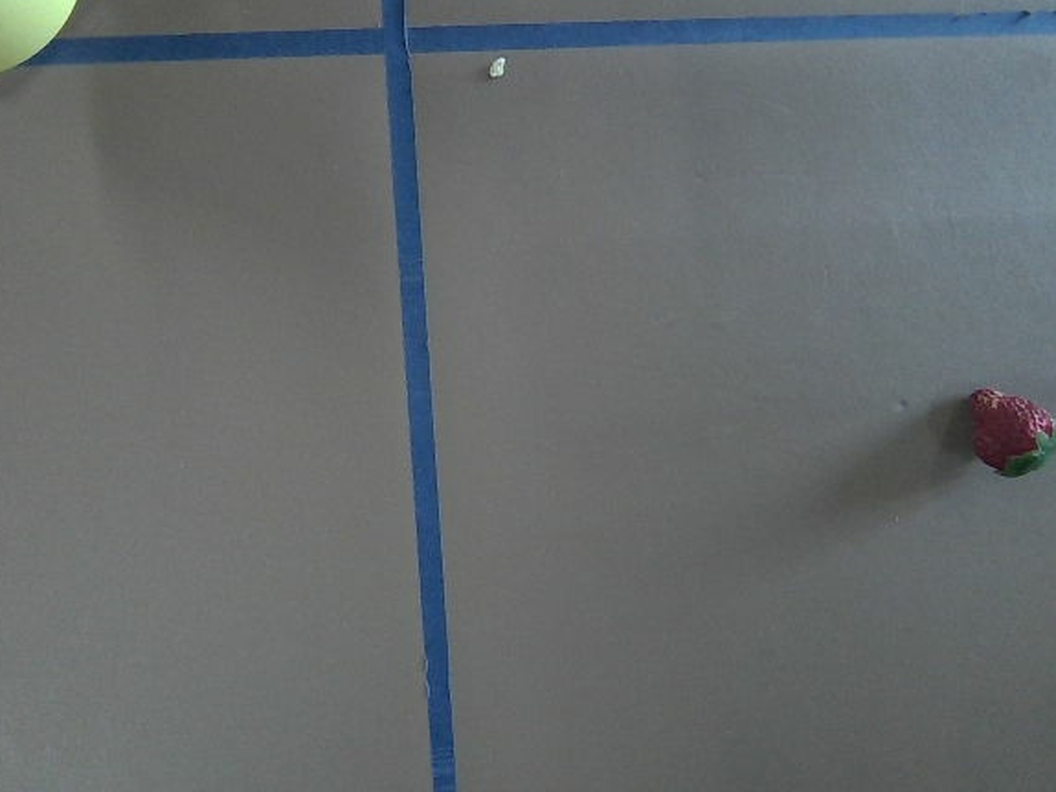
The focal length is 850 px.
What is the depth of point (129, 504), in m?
0.340
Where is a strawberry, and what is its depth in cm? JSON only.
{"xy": [1020, 434], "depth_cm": 34.4}
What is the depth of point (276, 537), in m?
0.347
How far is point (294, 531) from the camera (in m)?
0.347
